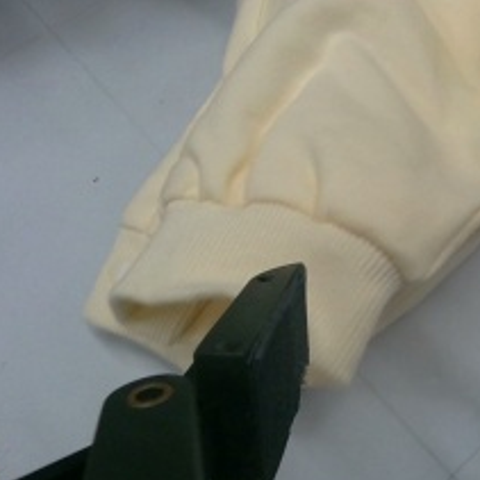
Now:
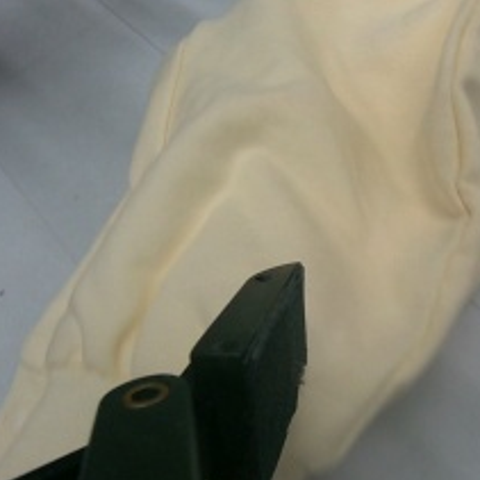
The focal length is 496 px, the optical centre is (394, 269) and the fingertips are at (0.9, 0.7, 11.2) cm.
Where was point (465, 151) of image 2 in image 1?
out of view
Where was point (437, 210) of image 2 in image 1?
out of view
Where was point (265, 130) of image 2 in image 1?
[356, 16]
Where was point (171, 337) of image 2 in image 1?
[278, 178]
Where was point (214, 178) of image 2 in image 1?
[311, 52]
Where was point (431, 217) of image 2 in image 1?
out of view
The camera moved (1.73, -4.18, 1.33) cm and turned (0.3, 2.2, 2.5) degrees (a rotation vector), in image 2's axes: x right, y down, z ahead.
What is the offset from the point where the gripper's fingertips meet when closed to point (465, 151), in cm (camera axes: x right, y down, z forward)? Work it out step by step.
In image 1: out of view, so can't triangulate
Depth ≈ 16.5 cm
Right of the camera = (x - centre x) · depth / focal length = (465 - 394) · 16.5 / 496 = 2.4 cm
Down from the camera = (y - centre y) · depth / focal length = (151 - 269) · 16.5 / 496 = -3.9 cm
Offset = (right, down, depth) - fingertips = (2.4, -3.9, 16.5) - (0.9, 0.7, 11.2) = (1.5, -4.6, 5.3) cm
Would closing now pinch that exact spot? no
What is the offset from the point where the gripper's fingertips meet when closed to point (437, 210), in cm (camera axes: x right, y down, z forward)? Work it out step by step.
In image 1: out of view, so can't triangulate
Depth ≈ 17.2 cm
Right of the camera = (x - centre x) · depth / focal length = (437 - 394) · 17.2 / 496 = 1.5 cm
Down from the camera = (y - centre y) · depth / focal length = (210 - 269) · 17.2 / 496 = -2.0 cm
Offset = (right, down, depth) - fingertips = (1.5, -2.0, 17.2) - (0.9, 0.7, 11.2) = (0.6, -2.7, 6.0) cm
Would closing now pinch that exact spot? no
